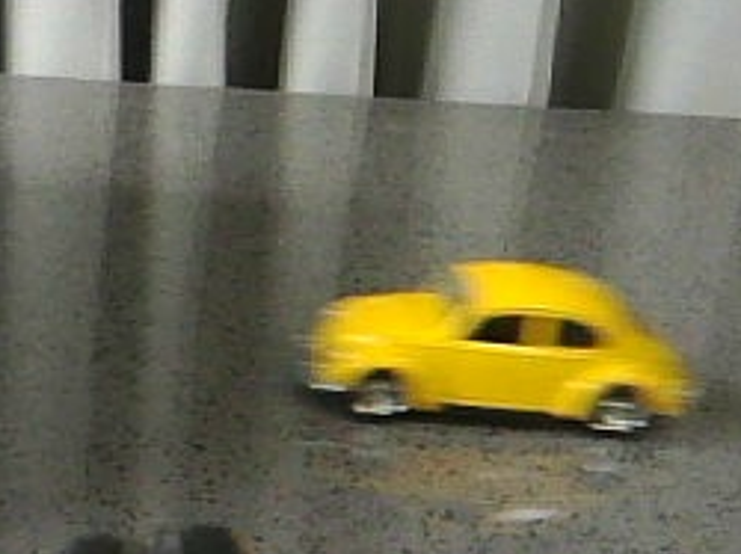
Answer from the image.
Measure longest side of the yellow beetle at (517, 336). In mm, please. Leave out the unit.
106
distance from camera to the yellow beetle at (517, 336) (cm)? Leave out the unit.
42.5
